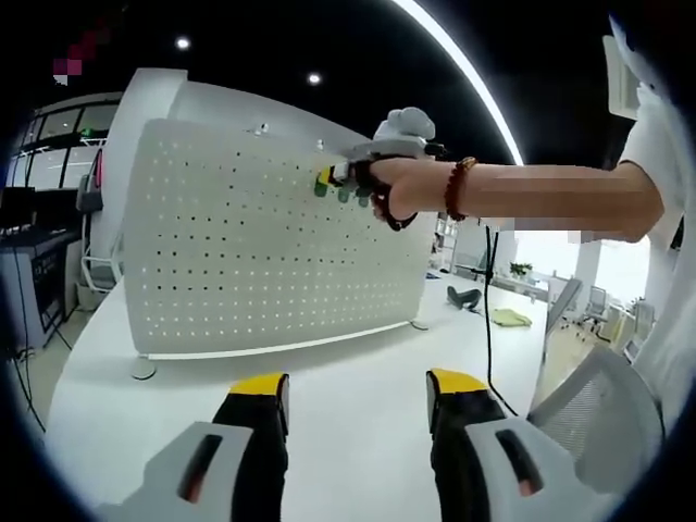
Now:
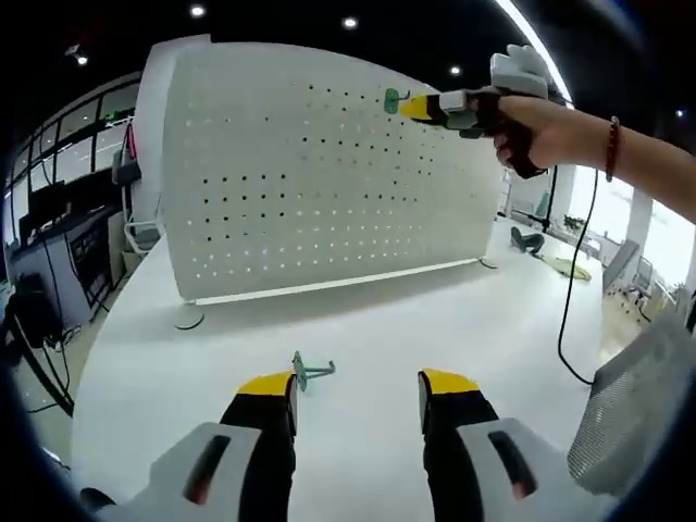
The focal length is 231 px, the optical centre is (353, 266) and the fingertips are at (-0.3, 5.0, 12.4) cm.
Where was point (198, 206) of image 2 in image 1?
[154, 259]
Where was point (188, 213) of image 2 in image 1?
[146, 265]
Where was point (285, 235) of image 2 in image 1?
[231, 297]
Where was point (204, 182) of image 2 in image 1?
[159, 236]
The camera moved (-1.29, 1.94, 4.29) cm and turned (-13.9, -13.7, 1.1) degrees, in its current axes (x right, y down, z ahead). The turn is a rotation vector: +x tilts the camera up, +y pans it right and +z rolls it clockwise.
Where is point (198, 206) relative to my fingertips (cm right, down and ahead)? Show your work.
Match in image 1: (154, 259)
Lens distortion: too large to triangulate
Depth by eye ≈ 23.7 cm
Right of the camera ≈ -19.8 cm
Down from the camera ≈ -7.7 cm
Offset = (right, down, depth) - fingertips = (-19.8, -7.7, 23.7) - (-0.3, 5.0, 12.4) = (-19.5, -12.7, 11.3) cm
Would the fingertips close on that exact spot? no
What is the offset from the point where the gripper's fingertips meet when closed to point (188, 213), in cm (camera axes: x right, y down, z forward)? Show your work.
Match in image 1: (146, 265)
Lens distortion: too large to triangulate
Depth by eye ≈ 23.4 cm
Right of the camera ≈ -21.2 cm
Down from the camera ≈ -6.8 cm
Offset = (right, down, depth) - fingertips = (-21.2, -6.8, 23.4) - (-0.3, 5.0, 12.4) = (-20.9, -11.8, 11.0) cm
Would the fingertips close on that exact spot? no
